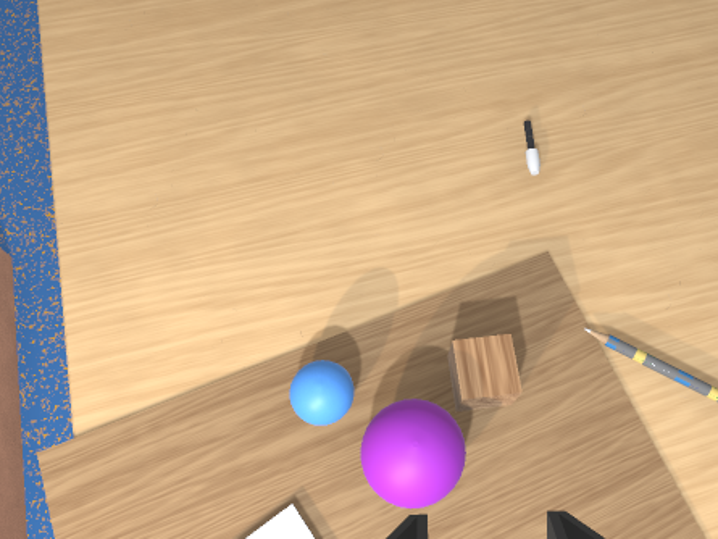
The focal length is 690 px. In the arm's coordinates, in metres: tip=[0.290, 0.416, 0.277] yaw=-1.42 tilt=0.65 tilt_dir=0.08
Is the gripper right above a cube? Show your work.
Cube: pixel (483, 371)
Going straight down, the gripper lands: below the picture
Error right in the picture ~ 0.049 m
Error up in the picture ~ 0.108 m
Picture right, in the arm's axes = (cos(yaw), sin(yaw)) = (cos(-1.42), sin(-1.42)) = (0.150, -0.989)
Picture up, in the arm's axes = (-sin(yaw), cos(yaw)) = (0.989, 0.150)
Move = error right * picture right + error up * picture up = 0.049 * (0.150, -0.989) + 0.108 * (0.989, 0.150) = (0.114, -0.032) m
Target = tip + move = (0.290, 0.416) + (0.114, -0.032) = (0.404, 0.384) m
Distance to move = sqrt(0.114**2 + (-0.032)**2) = 0.118 m
Lined up (within 0.02 m)? 0.118 >= 0.02, so no
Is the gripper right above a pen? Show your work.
Pen: pixel (676, 375)
Going straight down, the gripper lands: below the picture
Error right in the picture ~ 0.194 m
Error up in the picture ~ 0.112 m
Picture right, in the arm's axes = (cos(yaw), sin(yaw)) = (cos(-1.42), sin(-1.42)) = (0.150, -0.989)
Picture up, in the arm's axes = (-sin(yaw), cos(yaw)) = (0.989, 0.150)
Move = error right * picture right + error up * picture up = 0.194 * (0.150, -0.989) + 0.112 * (0.989, 0.150) = (0.140, -0.175) m
Target = tip + move = (0.290, 0.416) + (0.140, -0.175) = (0.430, 0.241) m
Distance to move = sqrt(0.140**2 + (-0.175)**2) = 0.224 m
Lined up (within 0.02 m)? 0.224 >= 0.02, so no
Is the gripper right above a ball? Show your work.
Ball: pixel (413, 454)
Going straight down, the gripper lands: below the picture
Error right in the picture ~ 0.001 m
Error up in the picture ~ 0.052 m
Picture right, in the arm's axes = (cos(yaw), sin(yaw)) = (cos(-1.42), sin(-1.42)) = (0.150, -0.989)
Picture up, in the arm's axes = (-sin(yaw), cos(yaw)) = (0.989, 0.150)
Move = error right * picture right + error up * picture up = 0.001 * (0.150, -0.989) + 0.052 * (0.989, 0.150) = (0.052, 0.007) m
Target = tip + move = (0.290, 0.416) + (0.052, 0.007) = (0.342, 0.423) m
Distance to move = sqrt(0.052**2 + 0.007**2) = 0.052 m
Lined up (within 0.02 m)? 0.052 >= 0.02, so no
